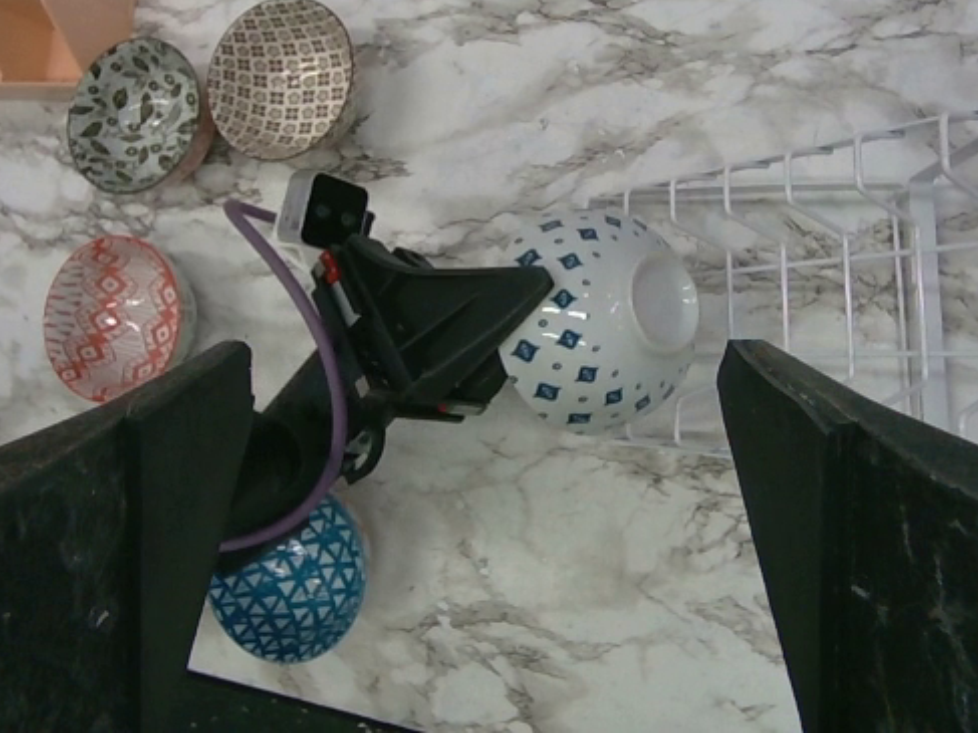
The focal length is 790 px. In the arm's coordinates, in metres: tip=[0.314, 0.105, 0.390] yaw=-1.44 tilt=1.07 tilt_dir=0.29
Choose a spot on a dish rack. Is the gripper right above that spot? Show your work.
Dish rack: pixel (952, 262)
Going straight down, the gripper lands at: (639, 369)
Gap right in the picture: about 0.171 m
Gap up in the picture: about 0.062 m
Picture right, in the arm's axes = (cos(yaw), sin(yaw)) = (cos(-1.44), sin(-1.44)) = (0.130, -0.991)
Picture up, in the arm's axes = (-sin(yaw), cos(yaw)) = (0.991, 0.130)
Move = gap right * picture right + gap up * picture up = 0.171 * (0.130, -0.991) + 0.062 * (0.991, 0.130) = (0.084, -0.161) m
New position = tip + move = (0.314, 0.105) + (0.084, -0.161) = (0.398, -0.056) m
Length of the move = sqrt(0.084^2 + (-0.161)^2) = 0.182 m
Lined up (within 0.02 m)? 0.182 >= 0.02, so no
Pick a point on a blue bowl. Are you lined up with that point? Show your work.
Blue bowl: pixel (288, 607)
Going straight down, the gripper lands at: (639, 369)
Gap right in the picture: about -0.239 m
Gap up in the picture: about -0.144 m
Picture right, in the arm's axes = (cos(yaw), sin(yaw)) = (cos(-1.44), sin(-1.44)) = (0.130, -0.991)
Picture up, in the arm's axes = (-sin(yaw), cos(yaw)) = (0.991, 0.130)
Move = gap right * picture right + gap up * picture up = -0.239 * (0.130, -0.991) + (-0.144) * (0.991, 0.130) = (-0.174, 0.218) m
New position = tip + move = (0.314, 0.105) + (-0.174, 0.218) = (0.140, 0.323) m
Length of the move = sqrt((-0.174)^2 + 0.218^2) = 0.279 m
Lined up (within 0.02 m)? 0.279 >= 0.02, so no
